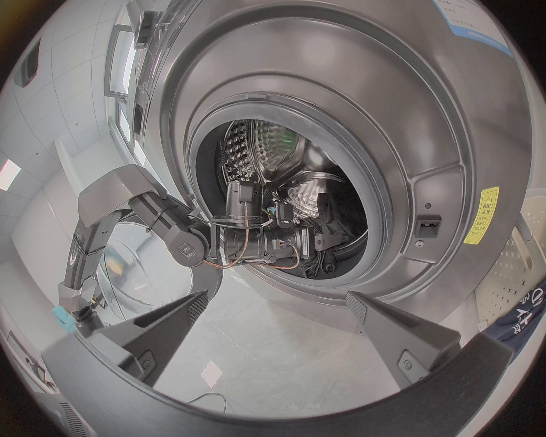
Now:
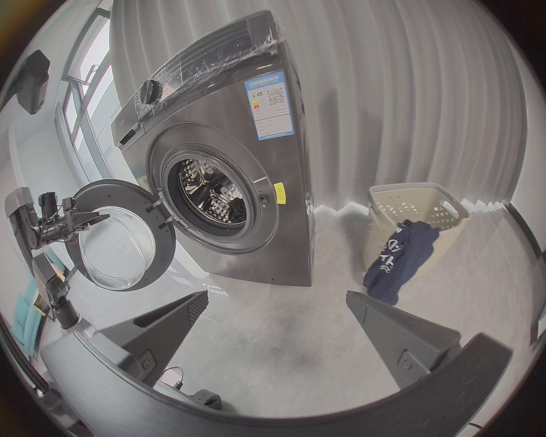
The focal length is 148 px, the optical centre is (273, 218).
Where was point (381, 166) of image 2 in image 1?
out of view
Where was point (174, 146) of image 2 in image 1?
[192, 108]
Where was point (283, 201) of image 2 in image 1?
[477, 240]
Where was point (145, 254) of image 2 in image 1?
[179, 285]
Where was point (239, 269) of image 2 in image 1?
[312, 312]
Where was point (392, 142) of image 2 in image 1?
out of view
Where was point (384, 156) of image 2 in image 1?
out of view
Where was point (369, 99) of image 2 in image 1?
out of view
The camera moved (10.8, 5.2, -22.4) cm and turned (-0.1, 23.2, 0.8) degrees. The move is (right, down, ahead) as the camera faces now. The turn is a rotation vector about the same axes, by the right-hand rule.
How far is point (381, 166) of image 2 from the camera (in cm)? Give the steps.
Match in image 1: out of view, so can't triangulate
Depth by eye ~ 68.7 cm
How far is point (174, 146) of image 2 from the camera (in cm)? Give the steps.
Match in image 1: (192, 108)
Lens distortion: too large to triangulate
Depth by eye ~ 31.2 cm
